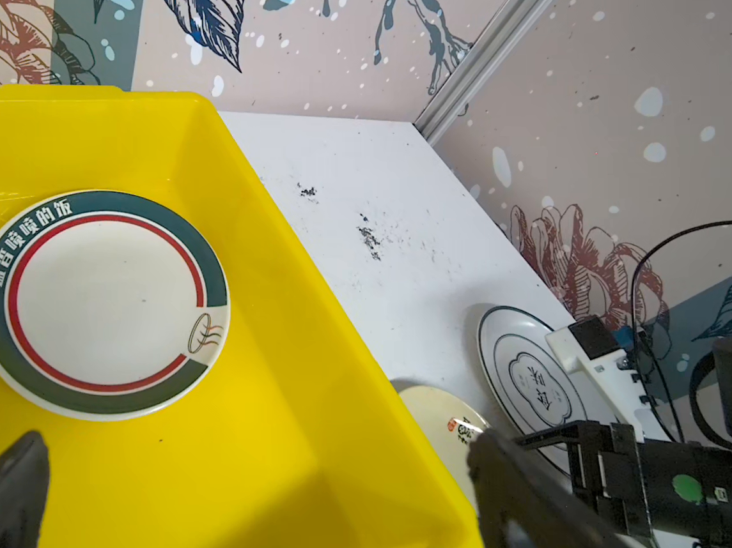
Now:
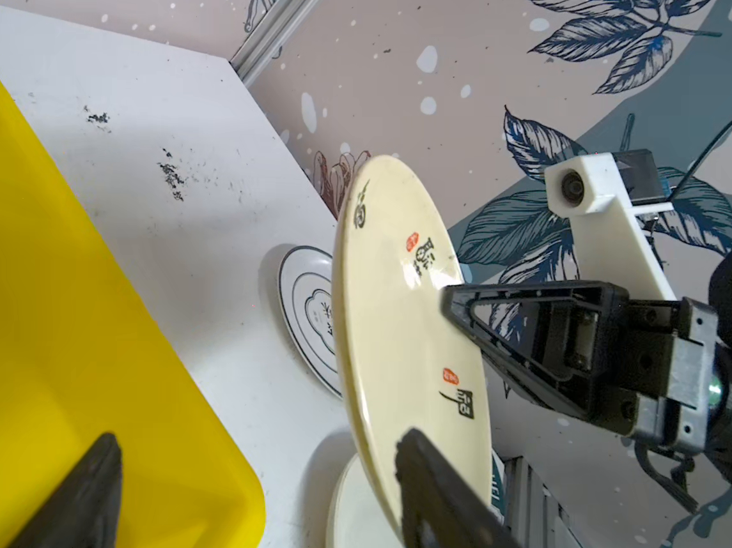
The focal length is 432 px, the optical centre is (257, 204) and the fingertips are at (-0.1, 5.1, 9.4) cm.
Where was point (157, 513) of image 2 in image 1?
[383, 527]
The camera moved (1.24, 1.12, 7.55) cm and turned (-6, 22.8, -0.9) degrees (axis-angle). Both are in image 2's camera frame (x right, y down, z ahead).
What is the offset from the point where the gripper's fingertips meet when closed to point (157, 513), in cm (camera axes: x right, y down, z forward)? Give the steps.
In image 1: (383, 527)
Lens distortion: small, but non-square pixels can throw off triangulation
Depth ~ 22.5 cm
Right of the camera ~ -5.2 cm
Down from the camera ~ 15.1 cm
Offset = (right, down, depth) - fingertips = (-5.2, 15.1, 22.5) - (-0.1, 5.1, 9.4) = (-5.1, 10.0, 13.1) cm
Between the fingers? no
